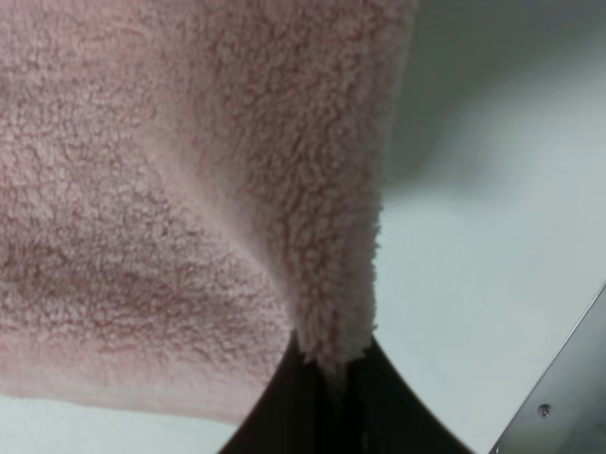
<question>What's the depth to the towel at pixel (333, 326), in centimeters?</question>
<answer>10.4 cm</answer>
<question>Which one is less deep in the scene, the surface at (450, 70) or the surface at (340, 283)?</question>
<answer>The surface at (340, 283)</answer>
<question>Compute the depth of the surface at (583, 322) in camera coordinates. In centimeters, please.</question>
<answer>21.2 cm</answer>
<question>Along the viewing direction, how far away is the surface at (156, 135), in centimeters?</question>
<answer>16.5 cm</answer>
